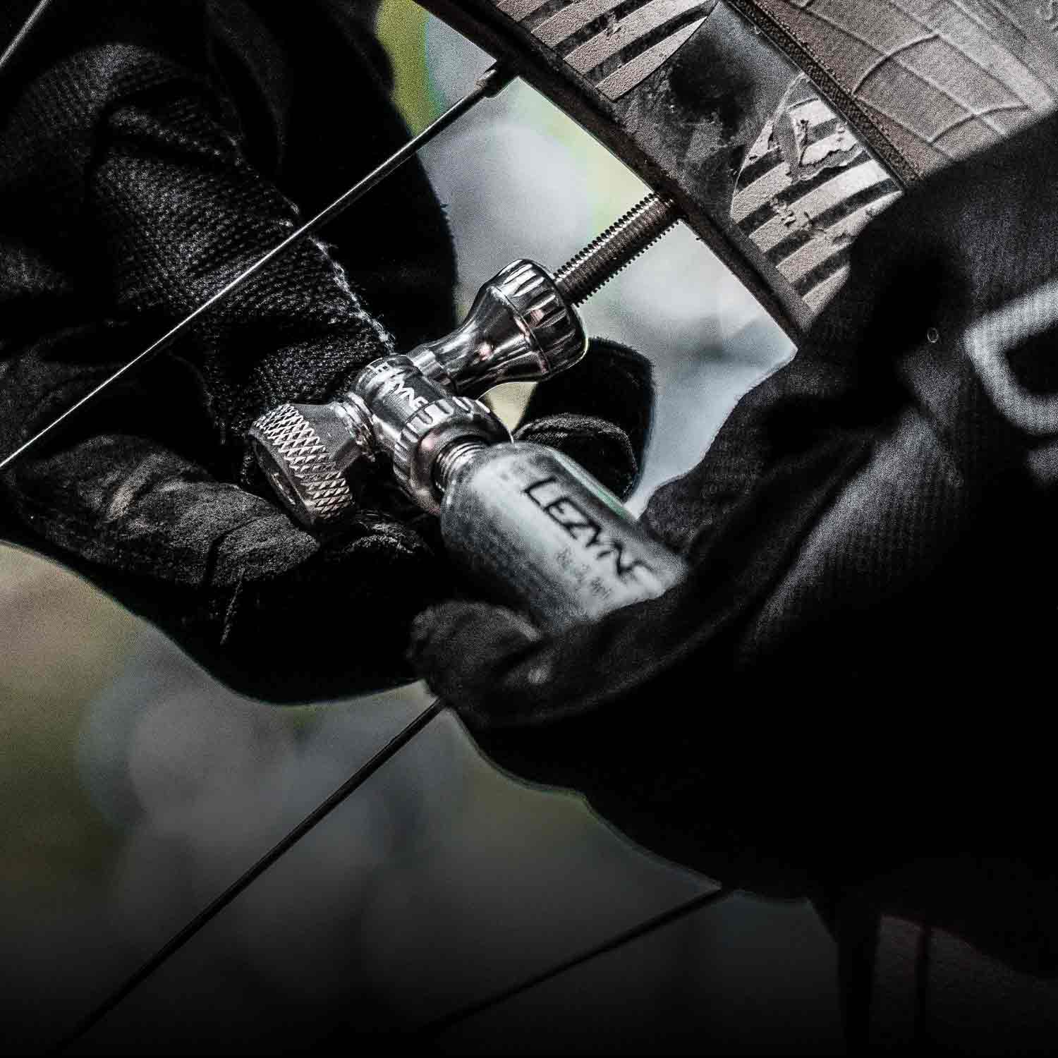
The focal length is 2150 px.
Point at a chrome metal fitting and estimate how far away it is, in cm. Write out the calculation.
Location: (508, 334)
Edge pixels: (425, 374), (569, 302)
Span in the image = √((569 − 425)² + (374 − 302)²) = 161 px
Real span ≈ 2.4 cm
Distance from the camera = focal length × real span / span in the image = 2150 × 2.4 / 161 = 32.0 cm
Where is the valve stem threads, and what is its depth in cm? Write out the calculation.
Location: (615, 249)
Edge pixels: (561, 293), (672, 201)
Span in the image = √((672 − 561)² + (293 − 201)²) = 144 px
Real span ≈ 2.4 cm
Distance from the camera = focal length × real span / span in the image = 2150 × 2.4 / 144 = 35.8 cm
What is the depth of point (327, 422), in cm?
30.9
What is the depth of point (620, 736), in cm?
25.4
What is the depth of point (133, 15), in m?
0.381
